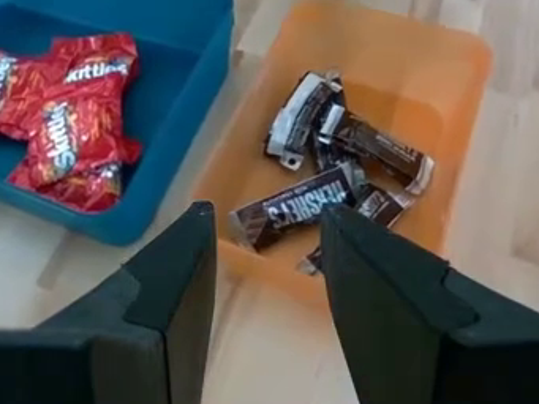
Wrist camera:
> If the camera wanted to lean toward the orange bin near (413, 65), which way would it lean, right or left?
right
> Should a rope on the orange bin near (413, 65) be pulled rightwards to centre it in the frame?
no
